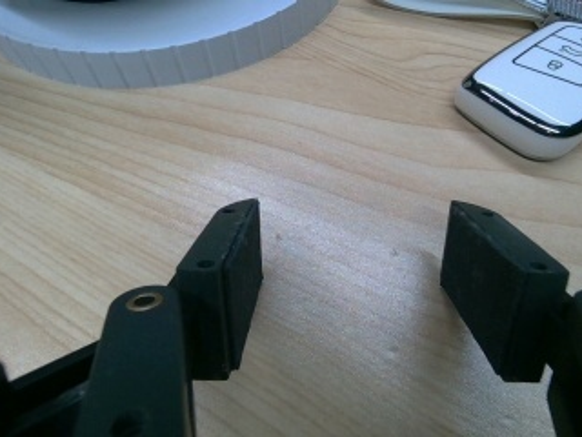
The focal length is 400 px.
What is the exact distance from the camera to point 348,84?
14.3 cm

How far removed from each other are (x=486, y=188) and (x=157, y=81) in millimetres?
119

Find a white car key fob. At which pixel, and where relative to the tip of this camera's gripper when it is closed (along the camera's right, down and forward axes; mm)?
(557, 75), offset (67, -52, 7)

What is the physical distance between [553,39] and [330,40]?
0.080 metres

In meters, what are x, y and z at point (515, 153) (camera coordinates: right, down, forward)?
(0.073, -0.021, 0.123)

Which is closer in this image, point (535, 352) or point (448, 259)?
point (535, 352)

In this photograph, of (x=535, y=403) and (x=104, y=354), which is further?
(x=535, y=403)

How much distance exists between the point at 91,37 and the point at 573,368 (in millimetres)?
165

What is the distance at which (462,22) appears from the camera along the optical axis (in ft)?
0.517

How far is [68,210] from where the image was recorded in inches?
4.89

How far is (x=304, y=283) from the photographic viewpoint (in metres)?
0.107

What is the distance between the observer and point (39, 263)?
116 millimetres

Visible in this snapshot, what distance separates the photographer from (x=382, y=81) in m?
0.143

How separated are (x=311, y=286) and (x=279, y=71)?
0.279 feet

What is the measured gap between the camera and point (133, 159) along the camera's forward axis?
0.434 feet

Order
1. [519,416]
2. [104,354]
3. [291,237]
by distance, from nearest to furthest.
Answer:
[104,354]
[519,416]
[291,237]

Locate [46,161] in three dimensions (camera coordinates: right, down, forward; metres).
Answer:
(-0.079, -0.019, 0.134)

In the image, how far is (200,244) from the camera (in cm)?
7.5
